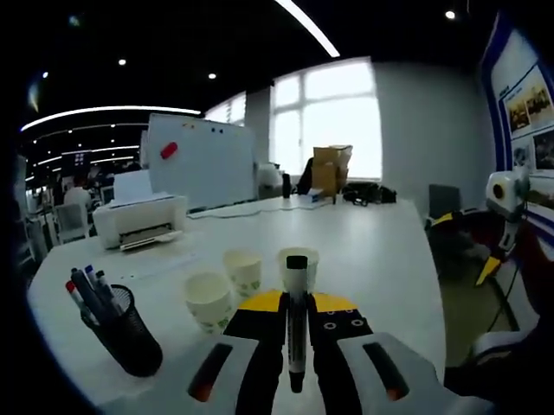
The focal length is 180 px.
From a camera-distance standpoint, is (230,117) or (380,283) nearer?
(380,283)

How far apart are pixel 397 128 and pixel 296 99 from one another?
1598 mm

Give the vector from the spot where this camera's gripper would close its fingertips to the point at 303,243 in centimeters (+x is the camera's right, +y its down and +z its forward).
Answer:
(3.8, 6.3, 45.7)

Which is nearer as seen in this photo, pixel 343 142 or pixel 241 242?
pixel 241 242

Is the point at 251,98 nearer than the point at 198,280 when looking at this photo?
No

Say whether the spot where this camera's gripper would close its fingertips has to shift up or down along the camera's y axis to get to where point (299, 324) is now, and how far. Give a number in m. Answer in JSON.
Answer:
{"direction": "down", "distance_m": 0.028}

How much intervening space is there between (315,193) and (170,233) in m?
1.072

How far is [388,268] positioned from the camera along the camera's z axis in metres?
0.386

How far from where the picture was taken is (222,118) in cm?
365.9

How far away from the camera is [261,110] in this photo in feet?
9.493

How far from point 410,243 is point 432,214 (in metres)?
1.467

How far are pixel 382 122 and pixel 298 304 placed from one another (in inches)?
93.13

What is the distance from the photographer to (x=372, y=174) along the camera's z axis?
2.106 m

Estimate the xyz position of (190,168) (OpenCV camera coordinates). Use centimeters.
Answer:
(-64.2, -25.3, 100.5)

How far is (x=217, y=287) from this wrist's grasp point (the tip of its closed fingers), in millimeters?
136

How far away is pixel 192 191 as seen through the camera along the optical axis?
1.038 meters

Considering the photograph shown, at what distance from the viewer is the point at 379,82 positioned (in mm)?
1741

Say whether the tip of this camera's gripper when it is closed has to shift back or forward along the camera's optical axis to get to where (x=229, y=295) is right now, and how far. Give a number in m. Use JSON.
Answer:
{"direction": "forward", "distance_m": 0.076}

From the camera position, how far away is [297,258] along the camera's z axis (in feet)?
0.379

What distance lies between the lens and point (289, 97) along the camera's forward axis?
2582 millimetres

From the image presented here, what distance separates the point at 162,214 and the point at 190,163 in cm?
51.3

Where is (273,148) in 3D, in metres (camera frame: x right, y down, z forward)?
(-0.324, -1.005, 2.932)

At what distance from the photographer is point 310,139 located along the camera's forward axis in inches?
99.31

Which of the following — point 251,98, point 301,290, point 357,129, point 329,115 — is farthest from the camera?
point 251,98

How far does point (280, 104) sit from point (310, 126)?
30.19 inches

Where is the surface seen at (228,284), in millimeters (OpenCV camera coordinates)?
(-84, 100, 212)

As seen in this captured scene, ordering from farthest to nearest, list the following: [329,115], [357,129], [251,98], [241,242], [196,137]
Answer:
1. [251,98]
2. [329,115]
3. [357,129]
4. [196,137]
5. [241,242]
